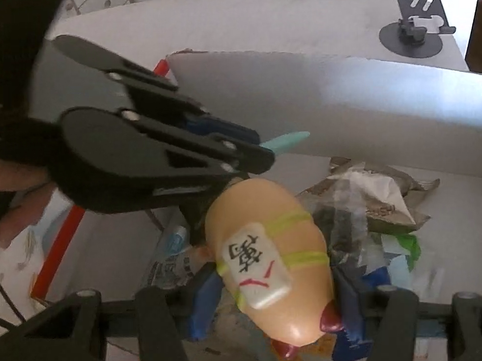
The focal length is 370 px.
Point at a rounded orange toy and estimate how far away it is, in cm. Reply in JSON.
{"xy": [268, 248], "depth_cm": 12.2}
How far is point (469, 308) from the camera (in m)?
0.077
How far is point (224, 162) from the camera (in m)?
0.173
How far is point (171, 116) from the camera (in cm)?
20.3
